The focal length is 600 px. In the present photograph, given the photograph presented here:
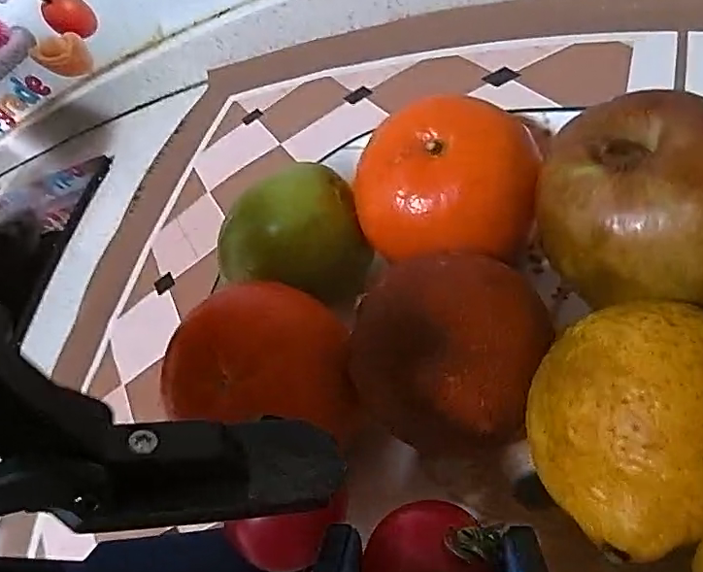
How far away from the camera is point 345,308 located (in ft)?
0.658

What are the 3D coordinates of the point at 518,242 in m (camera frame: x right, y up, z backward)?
(0.049, 0.014, -0.173)

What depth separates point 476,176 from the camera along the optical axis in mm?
168

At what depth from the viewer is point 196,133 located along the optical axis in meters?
0.401

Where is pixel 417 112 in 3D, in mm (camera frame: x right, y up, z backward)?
(19, 55, -184)

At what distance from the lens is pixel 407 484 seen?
0.177 meters

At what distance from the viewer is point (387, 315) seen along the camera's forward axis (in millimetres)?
151

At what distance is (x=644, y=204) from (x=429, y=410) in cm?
7.0

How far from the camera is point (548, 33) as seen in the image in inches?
10.42

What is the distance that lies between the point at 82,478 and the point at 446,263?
0.324 ft

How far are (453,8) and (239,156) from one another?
0.489ft

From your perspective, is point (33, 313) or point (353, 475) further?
point (33, 313)

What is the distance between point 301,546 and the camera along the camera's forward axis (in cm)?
12.5

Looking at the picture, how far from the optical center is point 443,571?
0.104 meters

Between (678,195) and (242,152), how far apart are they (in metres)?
0.275

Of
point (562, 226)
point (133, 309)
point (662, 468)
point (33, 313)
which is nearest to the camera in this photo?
point (662, 468)

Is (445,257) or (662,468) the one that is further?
(445,257)

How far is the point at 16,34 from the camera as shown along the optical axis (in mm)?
463

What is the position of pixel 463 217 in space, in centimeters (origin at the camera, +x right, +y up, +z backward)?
(3.1, 2.0, -16.8)

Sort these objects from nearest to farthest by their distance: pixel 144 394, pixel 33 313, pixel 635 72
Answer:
pixel 635 72, pixel 144 394, pixel 33 313

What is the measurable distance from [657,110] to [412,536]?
11.6cm

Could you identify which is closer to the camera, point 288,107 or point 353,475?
point 353,475

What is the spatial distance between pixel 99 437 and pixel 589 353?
0.327 feet
